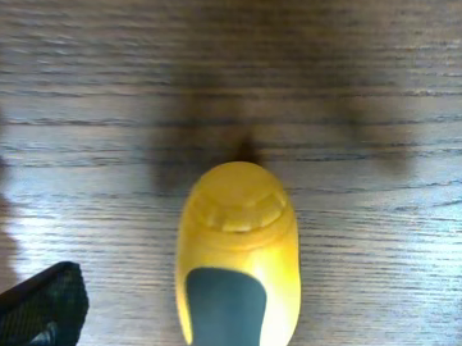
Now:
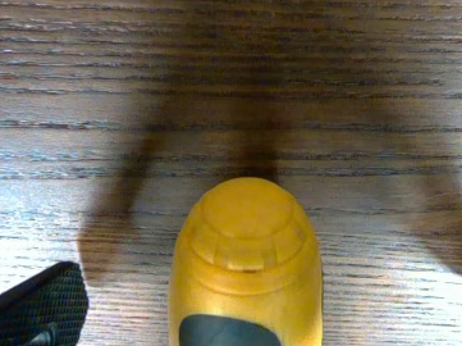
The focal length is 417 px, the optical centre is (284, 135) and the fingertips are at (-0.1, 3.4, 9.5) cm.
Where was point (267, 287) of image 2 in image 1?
[253, 244]
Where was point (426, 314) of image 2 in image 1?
[393, 278]
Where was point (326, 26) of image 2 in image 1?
[300, 40]
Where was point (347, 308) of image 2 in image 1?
[325, 274]
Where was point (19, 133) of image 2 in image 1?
[51, 129]
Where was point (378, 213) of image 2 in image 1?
[348, 192]
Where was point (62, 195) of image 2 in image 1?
[85, 180]
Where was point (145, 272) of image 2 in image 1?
[154, 245]
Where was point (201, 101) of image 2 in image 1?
[200, 101]
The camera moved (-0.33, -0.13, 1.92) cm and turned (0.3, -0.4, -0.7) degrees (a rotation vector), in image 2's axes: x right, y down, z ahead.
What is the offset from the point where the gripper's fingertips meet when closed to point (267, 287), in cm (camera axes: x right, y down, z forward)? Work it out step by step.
Same point in image 1: (253, 244)
Lens distortion: small
Corrected for the turn = (253, 244) rotated by (-0.3, 0.4, 0.7) degrees = (255, 246)
Parallax in y = 246 - 287 = -41 px
Pixels from centre = 246 - 135 = 111 px
Depth = (focal length * move down - pixels from centre * move ahead) / parallax = (417 * (-0.13) - 111 * 1.92) / (-41) = (-54.21 - 213.12) / (-41) = -267.33 / (-41) = 6.5 cm
Right of the camera = (x - centre x) * depth / focal length = (267 - 284) * 6.5 / 417 = -0.3 cm
Down from the camera = (y - centre y) * depth / focal length = (287 - 135) * 6.5 / 417 = 2.4 cm
Offset = (right, down, depth) - fingertips = (-0.3, 2.4, 6.5) - (-0.1, 3.4, 9.5) = (-0.2, -1.0, -3.0) cm
If I closed now, would that point be between the fingertips? no
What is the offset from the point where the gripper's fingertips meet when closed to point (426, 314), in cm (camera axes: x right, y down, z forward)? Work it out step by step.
Same point in image 1: (393, 278)
Lens distortion: small
Corrected for the turn = (393, 278) rotated by (-0.3, 0.4, 0.7) degrees = (395, 282)
Parallax in y = 282 - 314 = -32 px
Pixels from centre = 282 - 135 = 147 px
Depth = (focal length * move down - pixels from centre * move ahead) / parallax = (417 * (-0.13) - 147 * 1.92) / (-32) = (-54.21 - 282.24) / (-32) = -336.45 / (-32) = 10.5 cm
Right of the camera = (x - centre x) * depth / focal length = (426 - 284) * 10.5 / 417 = 3.6 cm
Down from the camera = (y - centre y) * depth / focal length = (314 - 135) * 10.5 / 417 = 4.5 cm
Offset = (right, down, depth) - fingertips = (3.6, 4.5, 10.5) - (-0.1, 3.4, 9.5) = (3.7, 1.1, 1.0) cm
If I closed now, would that point be between the fingertips? maybe
